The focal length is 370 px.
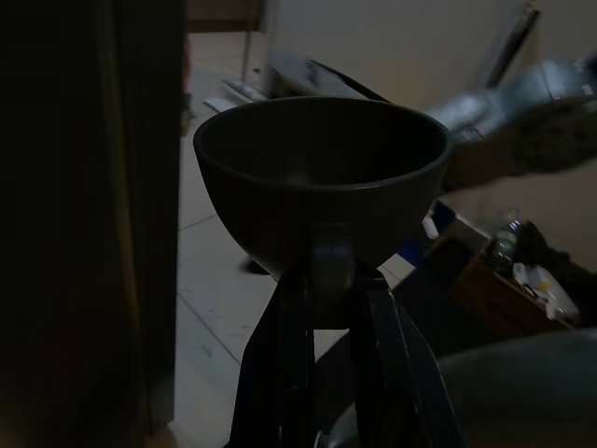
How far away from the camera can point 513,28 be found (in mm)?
932

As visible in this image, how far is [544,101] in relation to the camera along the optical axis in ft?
0.709

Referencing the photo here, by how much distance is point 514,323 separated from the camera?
94.6 cm

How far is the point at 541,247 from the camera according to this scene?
1.026 meters

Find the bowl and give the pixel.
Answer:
(321, 177)

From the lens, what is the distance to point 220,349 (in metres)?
0.910

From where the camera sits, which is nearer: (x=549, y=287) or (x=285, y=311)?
(x=285, y=311)

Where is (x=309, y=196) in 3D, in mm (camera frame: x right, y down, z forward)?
(3, -7, 96)

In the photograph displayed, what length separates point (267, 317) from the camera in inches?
3.35

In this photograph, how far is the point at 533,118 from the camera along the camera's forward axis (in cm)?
22.2

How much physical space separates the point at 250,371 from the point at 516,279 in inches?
41.58

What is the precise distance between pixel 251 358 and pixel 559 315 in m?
1.068

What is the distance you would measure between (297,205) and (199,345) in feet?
2.905

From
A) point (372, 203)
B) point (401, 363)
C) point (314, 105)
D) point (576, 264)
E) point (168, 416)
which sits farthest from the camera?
point (576, 264)

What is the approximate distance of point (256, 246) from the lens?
119 mm

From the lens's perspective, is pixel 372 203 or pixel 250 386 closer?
pixel 250 386

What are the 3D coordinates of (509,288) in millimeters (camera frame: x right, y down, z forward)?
(533, 162, 934)

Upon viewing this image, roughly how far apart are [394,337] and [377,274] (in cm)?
2.4
